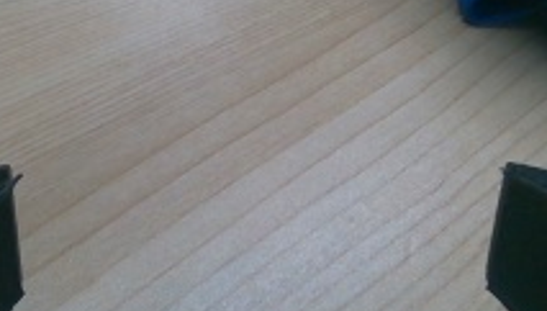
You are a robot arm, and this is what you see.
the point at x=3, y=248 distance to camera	3.2 inches
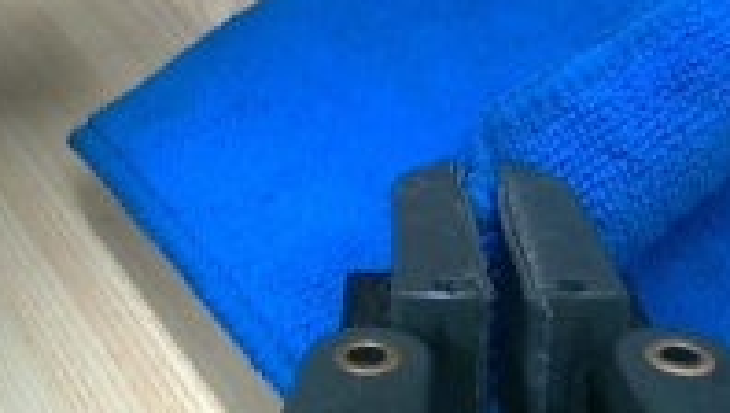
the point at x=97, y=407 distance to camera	6.2 inches
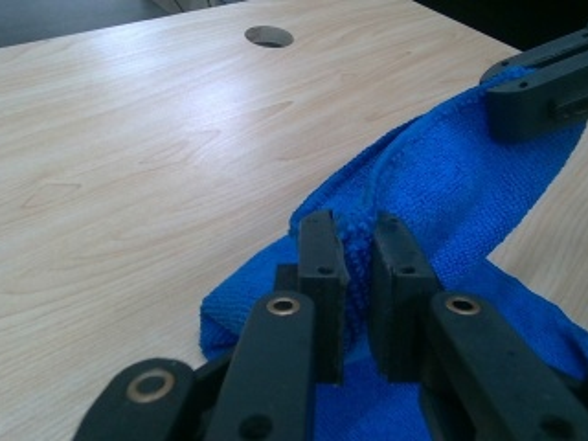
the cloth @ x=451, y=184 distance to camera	5.4 inches
